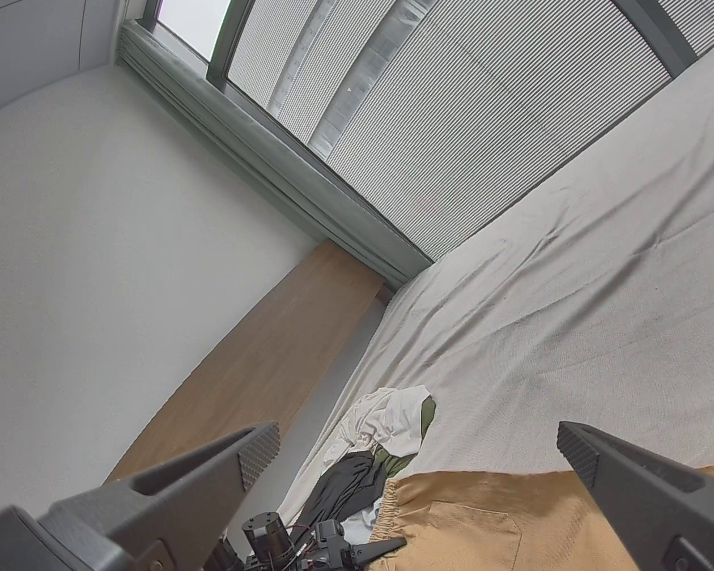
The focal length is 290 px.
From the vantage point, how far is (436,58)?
90.7 cm

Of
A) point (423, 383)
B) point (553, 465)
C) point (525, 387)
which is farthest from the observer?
point (423, 383)

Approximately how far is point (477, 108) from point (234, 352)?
130.1cm

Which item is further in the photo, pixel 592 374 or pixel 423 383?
pixel 423 383

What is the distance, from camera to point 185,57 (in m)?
1.361

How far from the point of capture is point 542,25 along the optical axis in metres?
0.653

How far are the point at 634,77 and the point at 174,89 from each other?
7.018 feet

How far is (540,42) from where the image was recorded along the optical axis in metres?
0.691

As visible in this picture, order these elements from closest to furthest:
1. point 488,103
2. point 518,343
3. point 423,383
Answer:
point 518,343 < point 423,383 < point 488,103

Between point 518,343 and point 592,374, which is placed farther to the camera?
point 518,343

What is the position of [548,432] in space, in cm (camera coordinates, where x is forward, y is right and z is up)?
(28.5, 22.5, -18.3)

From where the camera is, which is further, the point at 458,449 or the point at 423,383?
the point at 423,383

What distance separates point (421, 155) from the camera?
1.173 m

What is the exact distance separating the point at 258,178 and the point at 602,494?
1.660 meters

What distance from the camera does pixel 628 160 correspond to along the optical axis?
460mm

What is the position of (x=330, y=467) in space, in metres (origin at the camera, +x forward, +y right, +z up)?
(0.630, -0.076, -0.422)

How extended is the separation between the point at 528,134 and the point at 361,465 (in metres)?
1.186

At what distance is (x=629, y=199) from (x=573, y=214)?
155mm

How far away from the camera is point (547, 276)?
49.3 centimetres

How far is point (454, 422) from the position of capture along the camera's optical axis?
1.521 feet

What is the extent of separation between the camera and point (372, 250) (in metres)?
1.458

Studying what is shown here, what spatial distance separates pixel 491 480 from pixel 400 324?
84.1 centimetres

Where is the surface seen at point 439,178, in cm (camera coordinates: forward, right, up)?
(119.0, 34.6, 46.5)
